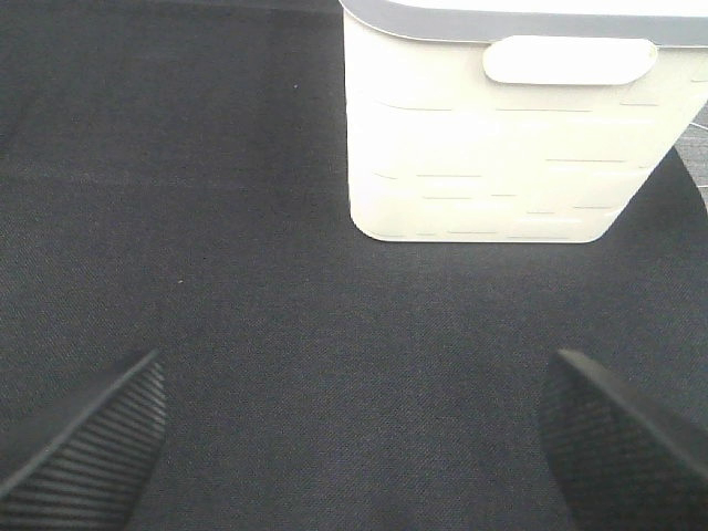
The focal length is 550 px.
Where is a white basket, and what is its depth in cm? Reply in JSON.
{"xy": [475, 155], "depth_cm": 35.6}
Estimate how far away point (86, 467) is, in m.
0.08
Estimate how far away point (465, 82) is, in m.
0.30
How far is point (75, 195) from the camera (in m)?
0.46
